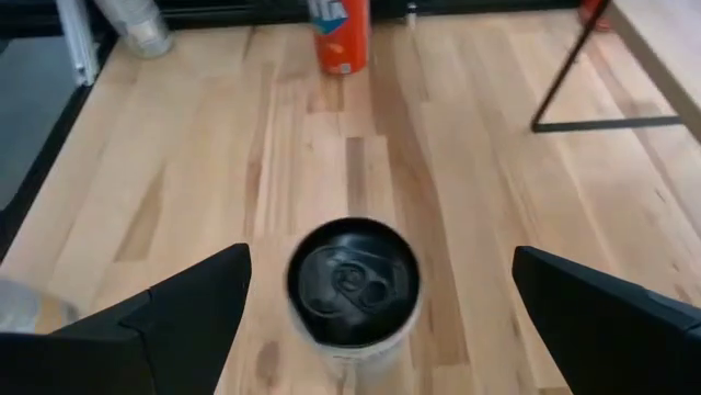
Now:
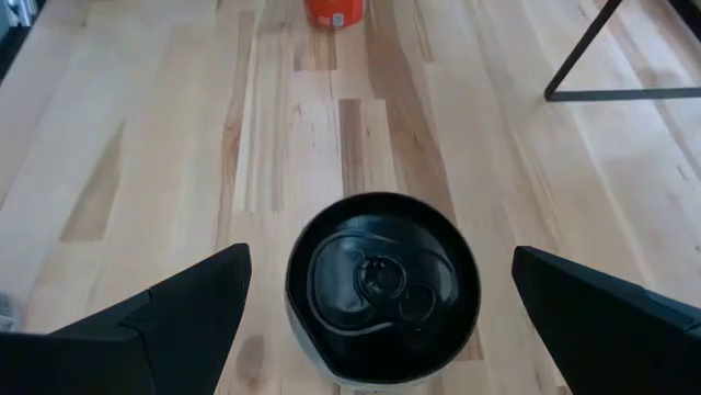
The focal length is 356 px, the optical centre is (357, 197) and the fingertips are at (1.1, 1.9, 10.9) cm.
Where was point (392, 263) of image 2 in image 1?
[359, 267]
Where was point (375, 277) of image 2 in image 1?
[347, 277]
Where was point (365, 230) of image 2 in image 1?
[341, 245]
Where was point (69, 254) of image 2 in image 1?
[122, 271]
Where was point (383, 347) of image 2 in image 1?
[351, 324]
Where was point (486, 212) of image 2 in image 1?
[476, 235]
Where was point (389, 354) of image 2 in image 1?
[355, 329]
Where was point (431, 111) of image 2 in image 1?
[426, 146]
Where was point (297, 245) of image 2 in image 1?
[292, 256]
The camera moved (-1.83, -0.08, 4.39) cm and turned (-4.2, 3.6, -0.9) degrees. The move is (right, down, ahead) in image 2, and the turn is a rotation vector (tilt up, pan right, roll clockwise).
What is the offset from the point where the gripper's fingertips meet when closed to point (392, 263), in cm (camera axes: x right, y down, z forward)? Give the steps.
Same point in image 1: (359, 267)
Lens distortion: small
With the camera's turn undone = (359, 267) rotated by (4.2, -3.6, 0.9) degrees = (336, 240)
Parallax in x = 336 − 392 = -56 px
Pixels from centre = 336 − 357 = -21 px
Depth = (focal length × move right − pixels from centre × move ahead) ÷ parallax = (356 × (-1.83) − (-21) × 4.39) ÷ (-56) = (-651.48 − (-92.19)) ÷ (-56) = -559.29 ÷ (-56) = 10.0 cm
Right of the camera = (x − centre x) × depth ÷ focal length = (392 − 357) × 10.0 ÷ 356 = 1.0 cm
Down from the camera = (y − centre y) × depth ÷ focal length = (263 − 197) × 10.0 ÷ 356 = 1.9 cm
From the fingertips = (right, down, depth) − fingertips = (1.0, 1.9, 10.0) − (1.1, 1.9, 10.9) = (-0.1, 0.0, -0.9) cm
Between the fingers? yes
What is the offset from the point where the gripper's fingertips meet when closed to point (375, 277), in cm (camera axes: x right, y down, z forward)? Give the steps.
Same point in image 1: (347, 277)
Lens distortion: small
With the camera's turn undone = (347, 277) rotated by (4.2, -3.6, 0.9) degrees = (324, 250)
Parallax in x = 324 − 375 = -51 px
Pixels from centre = 324 − 357 = -33 px
Depth = (focal length × move right − pixels from centre × move ahead) ÷ parallax = (356 × (-1.83) − (-33) × 4.39) ÷ (-51) = (-651.48 − (-144.87)) ÷ (-51) = -506.61 ÷ (-51) = 9.9 cm
Right of the camera = (x − centre x) × depth ÷ focal length = (375 − 357) × 9.9 ÷ 356 = 0.5 cm
Down from the camera = (y − centre y) × depth ÷ focal length = (277 − 197) × 9.9 ÷ 356 = 2.2 cm
From the fingertips = (right, down, depth) − fingertips = (0.5, 2.2, 9.9) − (1.1, 1.9, 10.9) = (-0.6, 0.3, -1.0) cm
Between the fingers? yes
